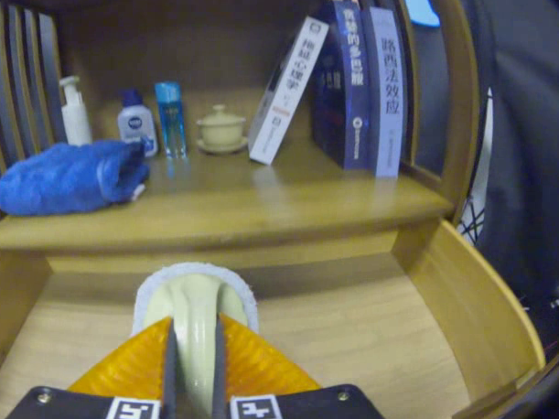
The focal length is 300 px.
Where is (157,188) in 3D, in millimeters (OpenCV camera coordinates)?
(-144, -29, 337)

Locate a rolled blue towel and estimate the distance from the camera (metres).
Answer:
(70, 178), 0.246 metres

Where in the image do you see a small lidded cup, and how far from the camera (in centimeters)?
[220, 129], 43.7 centimeters

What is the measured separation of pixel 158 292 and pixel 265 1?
58.3cm

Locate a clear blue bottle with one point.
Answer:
(170,118)

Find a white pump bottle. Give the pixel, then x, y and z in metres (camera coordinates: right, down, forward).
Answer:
(75, 111), at (-0.312, -0.185, 0.369)

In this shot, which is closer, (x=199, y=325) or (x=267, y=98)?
(x=199, y=325)

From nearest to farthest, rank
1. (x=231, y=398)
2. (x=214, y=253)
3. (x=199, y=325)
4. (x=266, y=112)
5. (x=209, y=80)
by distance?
(x=231, y=398) → (x=199, y=325) → (x=214, y=253) → (x=266, y=112) → (x=209, y=80)

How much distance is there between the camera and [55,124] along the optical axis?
37.6cm

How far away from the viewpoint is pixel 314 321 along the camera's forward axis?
0.999 feet

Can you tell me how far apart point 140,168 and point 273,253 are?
0.698 ft

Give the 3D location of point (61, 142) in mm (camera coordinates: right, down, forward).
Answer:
(-356, -134, 393)

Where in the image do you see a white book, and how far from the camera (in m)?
(288,89), 0.371 m

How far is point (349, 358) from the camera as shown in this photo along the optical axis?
260 millimetres

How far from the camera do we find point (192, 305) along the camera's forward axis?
0.136m

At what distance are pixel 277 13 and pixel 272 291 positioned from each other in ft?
1.789

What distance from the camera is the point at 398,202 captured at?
31.3cm

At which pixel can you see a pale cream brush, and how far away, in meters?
(193,305), 0.136 meters

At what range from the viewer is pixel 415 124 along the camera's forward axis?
35.1cm

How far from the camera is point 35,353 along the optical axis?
0.200m

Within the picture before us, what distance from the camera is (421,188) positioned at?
1.131 feet

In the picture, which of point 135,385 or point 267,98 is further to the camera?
point 267,98

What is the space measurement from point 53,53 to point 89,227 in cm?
41.5
